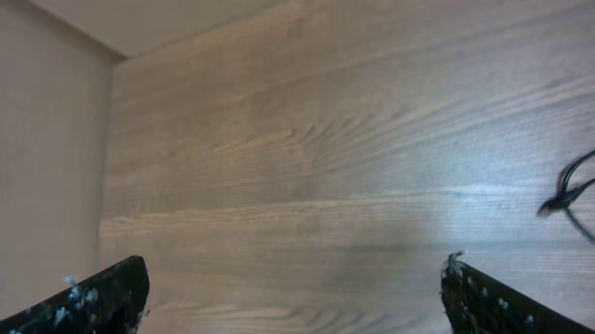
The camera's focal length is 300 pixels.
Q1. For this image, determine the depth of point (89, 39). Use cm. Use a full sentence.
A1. Point (89, 39) is at a depth of 67.0 cm.

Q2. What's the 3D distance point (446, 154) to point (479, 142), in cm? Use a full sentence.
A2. The 3D distance between point (446, 154) and point (479, 142) comes to 4.2 cm.

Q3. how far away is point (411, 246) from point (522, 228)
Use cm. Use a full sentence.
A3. The real-world distance between point (522, 228) and point (411, 246) is approximately 13.0 cm.

